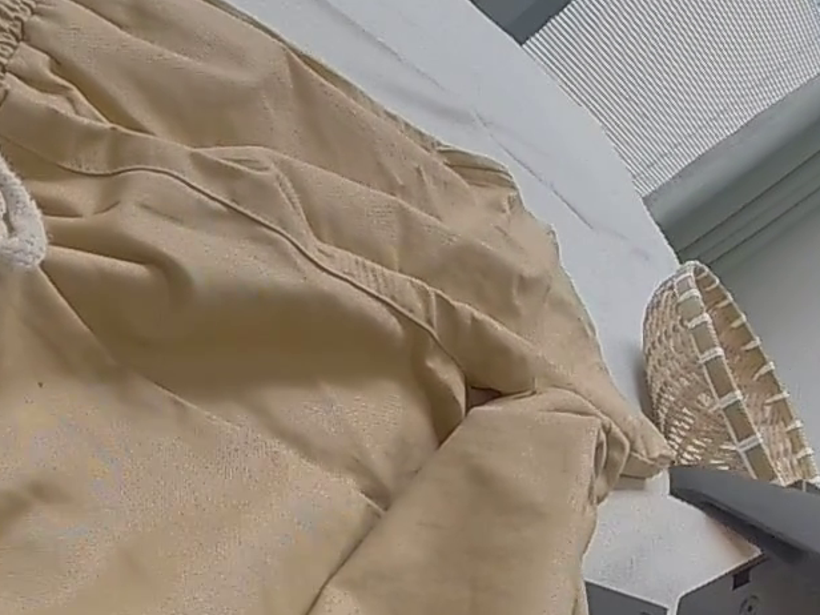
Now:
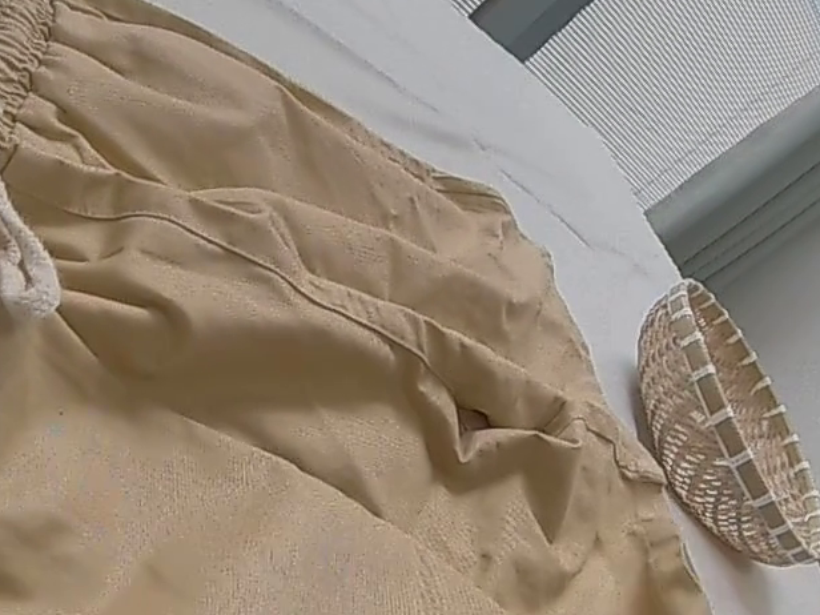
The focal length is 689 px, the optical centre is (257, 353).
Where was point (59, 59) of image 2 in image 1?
[52, 9]
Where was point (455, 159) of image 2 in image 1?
[459, 133]
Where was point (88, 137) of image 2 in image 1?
[83, 90]
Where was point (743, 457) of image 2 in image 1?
[751, 441]
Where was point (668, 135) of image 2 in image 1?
[666, 124]
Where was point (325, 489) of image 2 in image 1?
[322, 475]
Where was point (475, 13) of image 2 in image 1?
out of view
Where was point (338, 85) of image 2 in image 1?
[339, 56]
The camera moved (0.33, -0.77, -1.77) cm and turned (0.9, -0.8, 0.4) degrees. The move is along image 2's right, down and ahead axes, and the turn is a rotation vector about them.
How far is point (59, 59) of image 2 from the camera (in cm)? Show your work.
In image 1: (52, 9)
Lens distortion: too large to triangulate
Estimated depth ≈ 24.5 cm
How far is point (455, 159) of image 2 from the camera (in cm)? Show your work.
In image 1: (459, 133)
Lens distortion: too large to triangulate
Estimated depth ≈ 57.4 cm
